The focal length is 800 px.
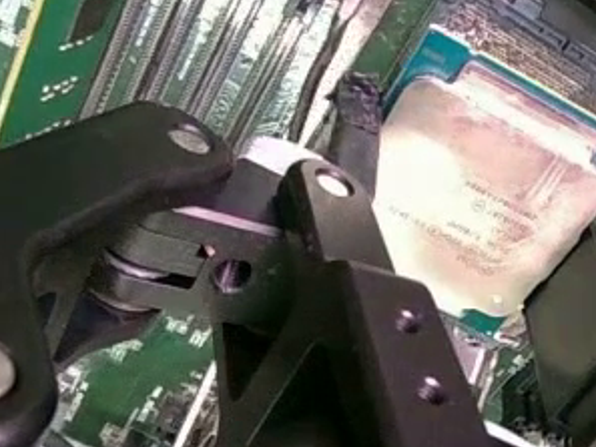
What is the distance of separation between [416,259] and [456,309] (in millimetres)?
15

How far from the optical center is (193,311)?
0.108 meters

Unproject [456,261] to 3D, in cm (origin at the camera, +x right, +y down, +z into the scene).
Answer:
(3.0, 0.7, 15.0)

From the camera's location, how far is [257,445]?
0.242 feet

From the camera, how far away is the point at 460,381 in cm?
7.9

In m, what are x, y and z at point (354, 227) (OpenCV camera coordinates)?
(0.007, 0.001, 0.104)

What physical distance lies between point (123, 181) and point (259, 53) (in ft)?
0.248

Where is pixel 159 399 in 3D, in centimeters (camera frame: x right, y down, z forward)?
(-3.8, 4.9, 22.6)

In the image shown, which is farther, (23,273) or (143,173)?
(143,173)

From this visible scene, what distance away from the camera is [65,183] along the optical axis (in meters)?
0.090

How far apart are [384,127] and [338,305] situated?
0.058 metres

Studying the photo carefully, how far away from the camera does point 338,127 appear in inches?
5.26

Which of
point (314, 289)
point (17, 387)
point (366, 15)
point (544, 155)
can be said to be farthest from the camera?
point (366, 15)

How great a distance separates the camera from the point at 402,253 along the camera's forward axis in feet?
0.492

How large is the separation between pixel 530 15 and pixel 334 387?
95 mm

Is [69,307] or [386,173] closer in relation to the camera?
[69,307]

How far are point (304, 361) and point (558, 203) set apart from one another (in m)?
0.071

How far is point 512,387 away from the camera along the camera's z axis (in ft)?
0.657

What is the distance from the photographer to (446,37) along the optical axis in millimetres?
135

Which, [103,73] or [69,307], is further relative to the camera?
[103,73]

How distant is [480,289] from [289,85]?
5.7 centimetres

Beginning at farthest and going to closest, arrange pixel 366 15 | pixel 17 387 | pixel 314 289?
pixel 366 15, pixel 314 289, pixel 17 387

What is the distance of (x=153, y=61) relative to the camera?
16.7 centimetres
